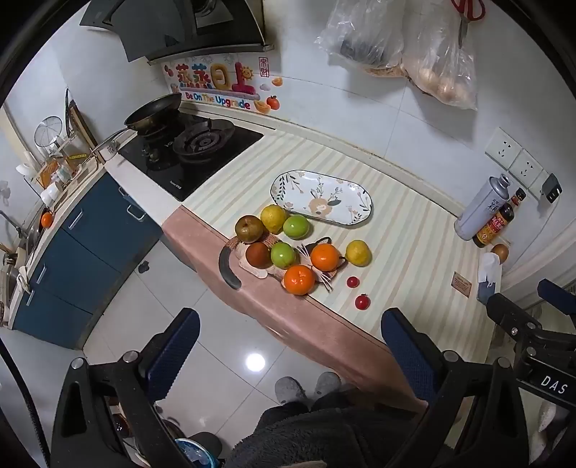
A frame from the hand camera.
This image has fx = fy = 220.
<question>Could you figure out which of point (279, 348) and point (246, 207) is farther away? Return JSON.</question>
<answer>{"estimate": "point (279, 348)"}</answer>
<question>What distance separates point (373, 178) from the camera (meters)? Return JSON.</question>
<answer>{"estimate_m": 0.643}</answer>
<question>Give me the range from the camera to point (136, 171). (Unit: meters) Return JSON.</question>
<answer>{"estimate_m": 0.714}</answer>
<question>What is the distance between the camera and point (134, 346) (meters)? Return JSON.</question>
<answer>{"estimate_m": 1.075}</answer>
